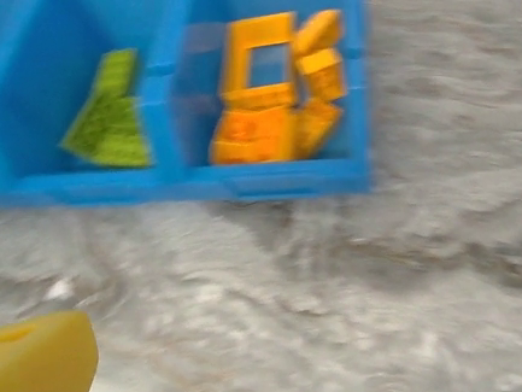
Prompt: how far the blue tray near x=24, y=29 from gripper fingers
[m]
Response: roughly 0.428 m

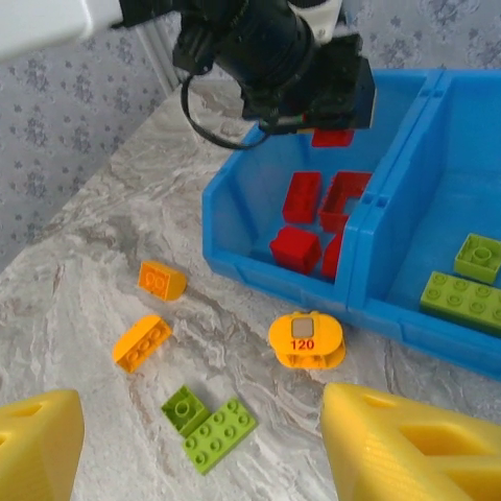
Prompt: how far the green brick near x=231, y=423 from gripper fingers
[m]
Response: roughly 0.283 m

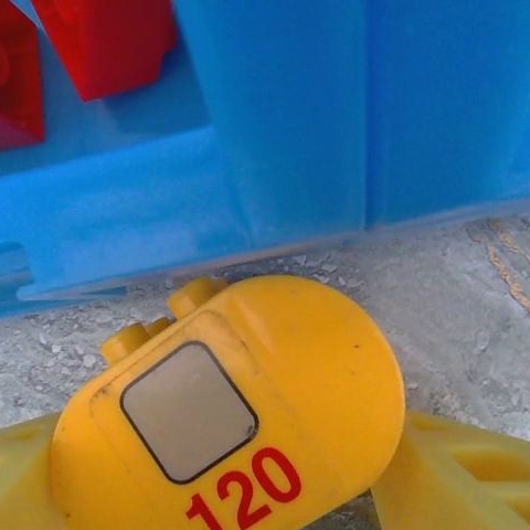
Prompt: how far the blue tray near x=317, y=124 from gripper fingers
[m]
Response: roughly 0.075 m

